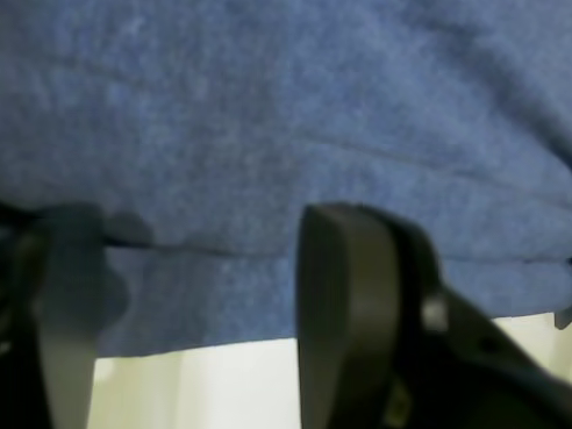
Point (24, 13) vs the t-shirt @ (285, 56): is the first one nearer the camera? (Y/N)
Y.
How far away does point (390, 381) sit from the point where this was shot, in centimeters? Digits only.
8.7
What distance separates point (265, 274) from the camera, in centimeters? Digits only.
19.7
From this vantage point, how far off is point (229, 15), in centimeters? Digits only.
18.0
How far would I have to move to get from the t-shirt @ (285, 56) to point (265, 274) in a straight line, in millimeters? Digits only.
67
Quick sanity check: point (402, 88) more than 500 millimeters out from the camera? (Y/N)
N.
